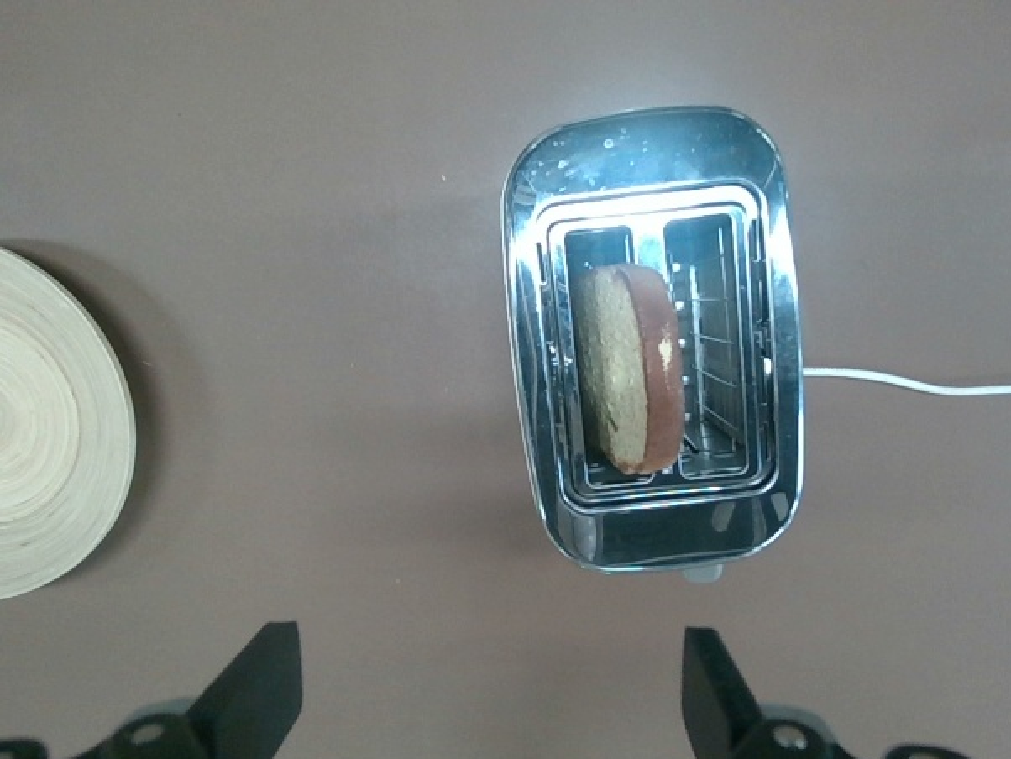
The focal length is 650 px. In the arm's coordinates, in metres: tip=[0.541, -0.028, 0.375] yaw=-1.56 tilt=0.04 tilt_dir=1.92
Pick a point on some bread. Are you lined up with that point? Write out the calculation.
Bread: at (622, 303)
Going straight down, the gripper lands at: (533, 466)
Error right in the image ≈ 0.045 m
Error up in the image ≈ 0.088 m
Image right, in the arm's axes = (cos(yaw), sin(yaw)) = (cos(-1.56), sin(-1.56)) = (0.011, -1.000)
Image up, in the arm's axes = (-sin(yaw), cos(yaw)) = (1.000, 0.011)
Move = error right × image right + error up × image up = 0.045 × (0.011, -1.000) + 0.088 × (1.000, 0.011) = (0.088, -0.044) m
New position = tip + move = (0.541, -0.028) + (0.088, -0.044) = (0.629, -0.072) m
Length of the move = √(0.088² + (-0.044)²) = 0.098 m
Lined up (within 0.02 m)? 0.098 ≥ 0.02, so no
